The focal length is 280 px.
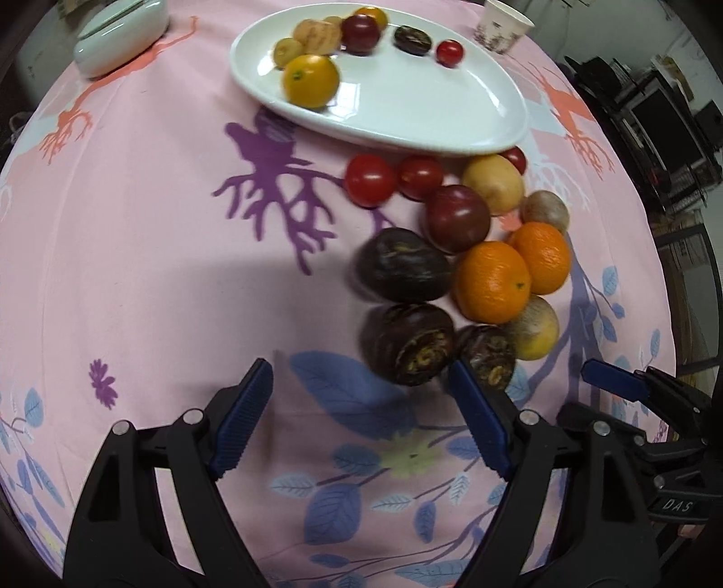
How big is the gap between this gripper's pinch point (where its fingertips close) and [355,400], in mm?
22

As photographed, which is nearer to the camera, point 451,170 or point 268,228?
point 268,228

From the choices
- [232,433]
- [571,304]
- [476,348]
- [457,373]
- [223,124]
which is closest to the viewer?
[232,433]

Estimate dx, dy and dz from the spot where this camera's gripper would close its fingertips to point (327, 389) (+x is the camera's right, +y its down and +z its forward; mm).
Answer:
(-17, 16, 1)

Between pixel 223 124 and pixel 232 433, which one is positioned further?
pixel 223 124

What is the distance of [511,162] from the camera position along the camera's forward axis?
0.171 meters

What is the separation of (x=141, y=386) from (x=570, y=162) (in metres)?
0.412

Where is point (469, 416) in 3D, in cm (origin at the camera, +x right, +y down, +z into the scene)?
(4.0, 4.8, 9.1)

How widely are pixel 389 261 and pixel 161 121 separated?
203 millimetres

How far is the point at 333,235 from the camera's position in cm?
14.4

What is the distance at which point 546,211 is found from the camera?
161 millimetres

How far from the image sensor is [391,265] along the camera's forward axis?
123mm

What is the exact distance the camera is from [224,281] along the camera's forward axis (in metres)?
0.132

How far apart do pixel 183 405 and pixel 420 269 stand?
0.447 ft

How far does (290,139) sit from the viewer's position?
15.9 centimetres

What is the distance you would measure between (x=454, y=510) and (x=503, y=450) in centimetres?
11.2

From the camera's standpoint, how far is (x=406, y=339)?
115 millimetres

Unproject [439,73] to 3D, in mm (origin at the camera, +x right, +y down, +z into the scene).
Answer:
(77, -211, 206)

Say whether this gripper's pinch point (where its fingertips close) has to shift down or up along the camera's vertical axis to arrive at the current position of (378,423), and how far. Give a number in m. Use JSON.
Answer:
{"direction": "down", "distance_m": 0.035}

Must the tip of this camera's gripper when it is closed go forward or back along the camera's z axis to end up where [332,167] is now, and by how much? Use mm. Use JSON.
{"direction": "forward", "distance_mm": 30}

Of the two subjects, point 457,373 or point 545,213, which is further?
point 545,213

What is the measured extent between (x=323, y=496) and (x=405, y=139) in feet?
0.628

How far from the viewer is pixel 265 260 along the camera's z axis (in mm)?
139

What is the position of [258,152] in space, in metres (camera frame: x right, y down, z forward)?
(-0.062, -0.081, 0.144)

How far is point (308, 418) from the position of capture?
12.6 centimetres

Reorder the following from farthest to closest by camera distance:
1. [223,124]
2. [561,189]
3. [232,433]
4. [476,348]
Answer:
[561,189] > [223,124] > [476,348] > [232,433]

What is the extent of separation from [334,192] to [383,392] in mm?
113
